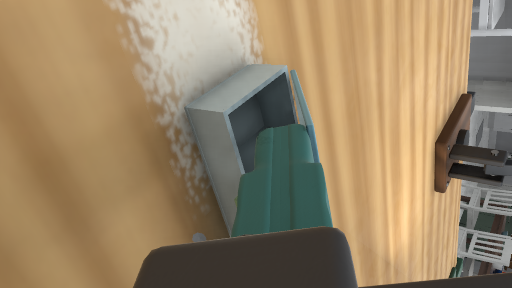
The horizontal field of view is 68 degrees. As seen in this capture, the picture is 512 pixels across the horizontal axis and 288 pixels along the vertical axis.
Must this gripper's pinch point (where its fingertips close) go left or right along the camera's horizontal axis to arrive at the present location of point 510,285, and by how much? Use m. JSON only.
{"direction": "right", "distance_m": 0.030}

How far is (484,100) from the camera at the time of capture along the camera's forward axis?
2.485 metres

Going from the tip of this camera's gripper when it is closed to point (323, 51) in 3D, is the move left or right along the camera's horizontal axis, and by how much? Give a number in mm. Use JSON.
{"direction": "right", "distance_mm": 36}

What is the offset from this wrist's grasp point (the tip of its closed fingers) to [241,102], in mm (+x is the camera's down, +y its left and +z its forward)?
(-23, 20, 14)

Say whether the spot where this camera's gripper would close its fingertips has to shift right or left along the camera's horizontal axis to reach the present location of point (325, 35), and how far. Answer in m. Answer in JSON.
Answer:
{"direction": "right", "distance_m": 0.037}

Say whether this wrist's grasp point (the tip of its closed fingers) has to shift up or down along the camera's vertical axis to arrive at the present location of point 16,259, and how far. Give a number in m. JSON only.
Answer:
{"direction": "down", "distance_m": 0.036}

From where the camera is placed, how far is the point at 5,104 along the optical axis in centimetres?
12.1

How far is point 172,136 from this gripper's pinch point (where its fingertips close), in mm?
55

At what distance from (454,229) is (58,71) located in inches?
36.82

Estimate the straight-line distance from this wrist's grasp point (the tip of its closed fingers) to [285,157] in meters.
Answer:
0.027

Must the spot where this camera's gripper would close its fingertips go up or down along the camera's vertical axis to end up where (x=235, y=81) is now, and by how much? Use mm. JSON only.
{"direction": "up", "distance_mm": 36}

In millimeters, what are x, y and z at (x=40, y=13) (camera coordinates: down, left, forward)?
(-43, 71, 125)

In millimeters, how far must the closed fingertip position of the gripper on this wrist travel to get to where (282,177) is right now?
37

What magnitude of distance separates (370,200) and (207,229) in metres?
0.245

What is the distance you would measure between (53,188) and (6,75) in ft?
0.137

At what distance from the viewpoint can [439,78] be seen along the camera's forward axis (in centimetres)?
55.2

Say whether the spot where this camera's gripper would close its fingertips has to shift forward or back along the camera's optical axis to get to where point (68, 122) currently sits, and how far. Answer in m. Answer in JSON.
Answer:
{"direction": "back", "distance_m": 0.020}

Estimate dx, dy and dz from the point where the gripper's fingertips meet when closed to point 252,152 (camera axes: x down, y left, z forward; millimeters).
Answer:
(0, 15, 46)

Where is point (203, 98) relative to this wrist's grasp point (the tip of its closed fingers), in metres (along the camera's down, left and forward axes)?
(-0.026, 0.038, 0.024)

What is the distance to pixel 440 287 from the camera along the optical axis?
66 millimetres
